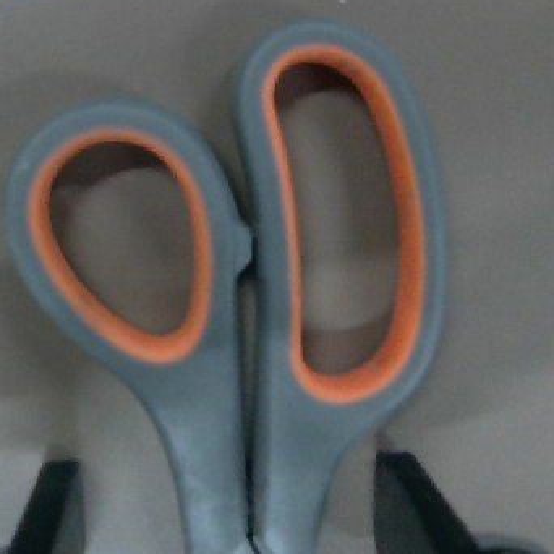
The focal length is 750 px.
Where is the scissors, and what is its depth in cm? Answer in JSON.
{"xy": [250, 525], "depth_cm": 14.3}
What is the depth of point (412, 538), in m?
0.130
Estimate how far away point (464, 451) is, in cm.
15.0
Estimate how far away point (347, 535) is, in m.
0.151
